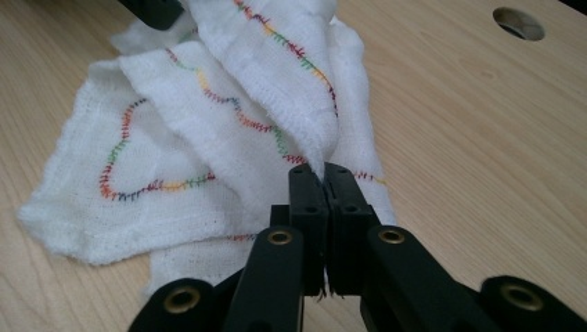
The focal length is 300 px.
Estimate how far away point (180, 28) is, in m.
0.18
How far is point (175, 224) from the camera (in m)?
0.12
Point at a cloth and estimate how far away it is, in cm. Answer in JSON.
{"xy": [128, 184], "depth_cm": 14.2}
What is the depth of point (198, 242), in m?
0.12
